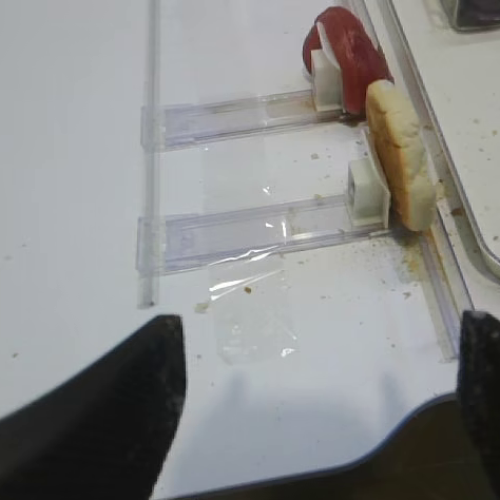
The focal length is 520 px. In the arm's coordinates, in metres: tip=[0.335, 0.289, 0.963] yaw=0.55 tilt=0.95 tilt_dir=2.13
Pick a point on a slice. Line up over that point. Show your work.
Slice: pixel (391, 115)
Where the gripper would land: (324, 460)
Gap right in the picture ≈ 0.036 m
Gap up in the picture ≈ 0.143 m
Picture right, in the arm's axes = (cos(yaw), sin(yaw)) = (cos(0.55), sin(0.55)) = (0.853, 0.523)
Picture up, in the arm's axes = (-sin(yaw), cos(yaw)) = (-0.523, 0.853)
Move = gap right × picture right + gap up × picture up = 0.036 × (0.853, 0.523) + 0.143 × (-0.523, 0.853) = (-0.044, 0.141) m
Target = tip + move = (0.335, 0.289) + (-0.044, 0.141) = (0.291, 0.430) m
Length of the move = √((-0.044)² + 0.141²) = 0.148 m
Lined up before the move (within 0.02 m)? 0.148 ≥ 0.02, so no
